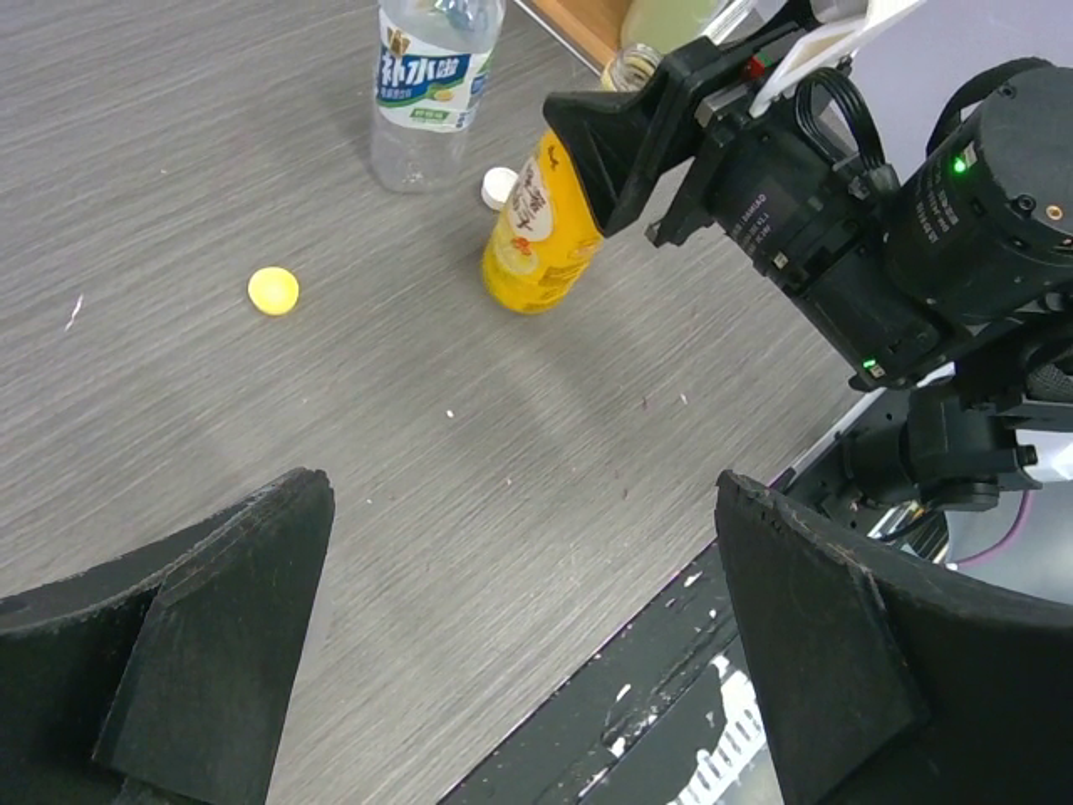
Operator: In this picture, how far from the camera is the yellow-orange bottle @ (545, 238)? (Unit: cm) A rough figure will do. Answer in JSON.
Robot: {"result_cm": 41}
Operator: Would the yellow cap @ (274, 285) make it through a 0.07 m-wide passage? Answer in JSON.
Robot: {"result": true}
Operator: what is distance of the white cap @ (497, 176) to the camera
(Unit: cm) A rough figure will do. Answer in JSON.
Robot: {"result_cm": 51}
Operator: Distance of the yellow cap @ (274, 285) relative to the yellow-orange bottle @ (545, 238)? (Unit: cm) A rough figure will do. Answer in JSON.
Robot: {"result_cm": 18}
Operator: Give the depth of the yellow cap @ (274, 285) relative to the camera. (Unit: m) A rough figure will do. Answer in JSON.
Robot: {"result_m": 0.43}
